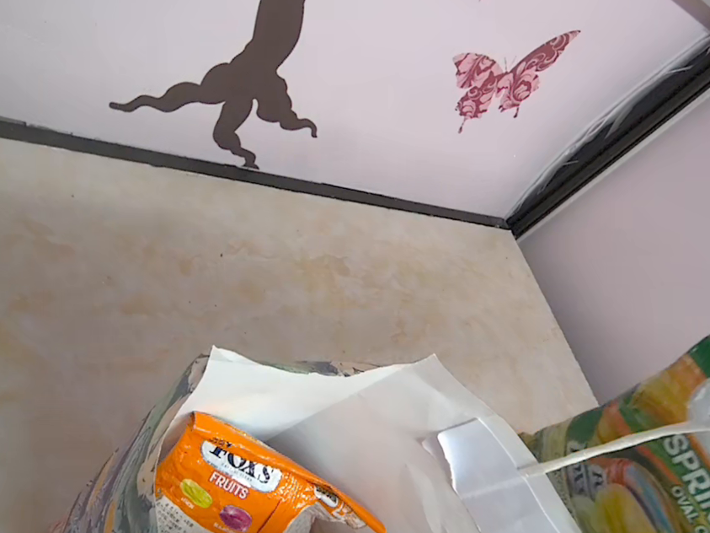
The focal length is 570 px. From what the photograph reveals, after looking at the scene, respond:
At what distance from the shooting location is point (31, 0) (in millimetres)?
455

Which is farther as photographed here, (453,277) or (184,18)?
(453,277)

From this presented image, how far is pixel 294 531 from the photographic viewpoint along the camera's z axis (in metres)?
0.255

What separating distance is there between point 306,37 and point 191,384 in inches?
18.53

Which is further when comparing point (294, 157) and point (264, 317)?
point (294, 157)

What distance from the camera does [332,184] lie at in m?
0.801

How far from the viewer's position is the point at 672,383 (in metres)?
0.285

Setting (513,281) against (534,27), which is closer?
(534,27)

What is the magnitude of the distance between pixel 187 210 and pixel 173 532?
39.7cm

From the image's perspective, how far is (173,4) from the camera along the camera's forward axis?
1.671 ft

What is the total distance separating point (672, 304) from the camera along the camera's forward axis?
2.844 feet

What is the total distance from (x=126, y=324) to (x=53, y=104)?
229 mm

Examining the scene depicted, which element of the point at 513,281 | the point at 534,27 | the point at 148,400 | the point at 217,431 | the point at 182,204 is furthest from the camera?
the point at 513,281

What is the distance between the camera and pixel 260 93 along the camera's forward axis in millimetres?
631

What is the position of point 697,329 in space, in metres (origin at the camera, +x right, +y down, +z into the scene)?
(0.483, 0.083, 0.842)

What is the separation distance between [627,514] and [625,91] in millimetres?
752

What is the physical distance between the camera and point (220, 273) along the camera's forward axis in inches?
22.28

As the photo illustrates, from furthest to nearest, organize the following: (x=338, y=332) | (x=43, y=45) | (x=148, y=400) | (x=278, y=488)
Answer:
1. (x=338, y=332)
2. (x=43, y=45)
3. (x=148, y=400)
4. (x=278, y=488)

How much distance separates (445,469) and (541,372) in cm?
58.9

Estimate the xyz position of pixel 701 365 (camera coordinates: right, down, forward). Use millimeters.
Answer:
(161, 43, 278)

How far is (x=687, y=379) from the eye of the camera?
0.918 ft

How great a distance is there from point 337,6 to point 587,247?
0.593m

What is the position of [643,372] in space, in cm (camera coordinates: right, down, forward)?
(43.2, 14.8, 88.9)
